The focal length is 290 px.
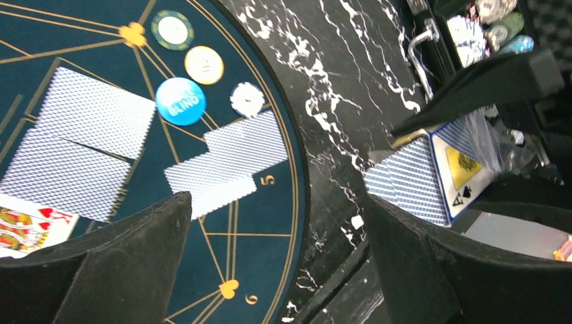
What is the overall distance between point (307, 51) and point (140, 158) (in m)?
0.241

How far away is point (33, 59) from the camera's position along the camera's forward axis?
0.847ft

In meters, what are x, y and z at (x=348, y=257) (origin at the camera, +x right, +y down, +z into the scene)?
(0.099, 0.135, 0.425)

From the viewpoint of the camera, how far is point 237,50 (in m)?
0.334

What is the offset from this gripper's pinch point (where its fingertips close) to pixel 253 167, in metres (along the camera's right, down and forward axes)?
(-0.030, -0.015, 0.199)

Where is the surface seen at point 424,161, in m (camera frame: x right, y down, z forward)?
(0.092, -0.002, 0.186)

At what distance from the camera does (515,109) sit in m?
0.195

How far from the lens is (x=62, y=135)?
26.9 cm

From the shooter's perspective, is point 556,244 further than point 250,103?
Yes

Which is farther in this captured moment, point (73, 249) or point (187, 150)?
point (187, 150)

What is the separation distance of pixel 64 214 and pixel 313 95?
0.305 metres

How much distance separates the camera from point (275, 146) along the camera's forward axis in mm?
359

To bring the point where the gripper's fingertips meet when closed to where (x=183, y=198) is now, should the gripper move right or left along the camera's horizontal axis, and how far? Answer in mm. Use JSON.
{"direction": "left", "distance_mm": 45}

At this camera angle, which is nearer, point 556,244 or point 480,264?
point 480,264

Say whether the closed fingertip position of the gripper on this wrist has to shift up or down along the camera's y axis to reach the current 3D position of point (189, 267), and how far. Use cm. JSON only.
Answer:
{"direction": "down", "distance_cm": 9.7}

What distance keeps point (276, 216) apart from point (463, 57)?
386 millimetres

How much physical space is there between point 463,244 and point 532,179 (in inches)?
6.86

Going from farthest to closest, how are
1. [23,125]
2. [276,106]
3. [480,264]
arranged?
[276,106], [23,125], [480,264]

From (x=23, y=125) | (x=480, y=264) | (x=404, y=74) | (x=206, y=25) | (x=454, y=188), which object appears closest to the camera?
(x=480, y=264)

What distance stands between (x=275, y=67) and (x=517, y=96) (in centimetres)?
25.9

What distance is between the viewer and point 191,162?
1.048 ft

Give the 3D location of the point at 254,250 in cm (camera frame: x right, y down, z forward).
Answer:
(-3.2, 10.5, 35.6)

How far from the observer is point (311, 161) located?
388 millimetres

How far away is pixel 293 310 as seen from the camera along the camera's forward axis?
388mm

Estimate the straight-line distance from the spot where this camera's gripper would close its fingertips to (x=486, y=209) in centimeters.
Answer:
16.5

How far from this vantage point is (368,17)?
1.363 ft

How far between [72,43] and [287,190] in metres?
0.269
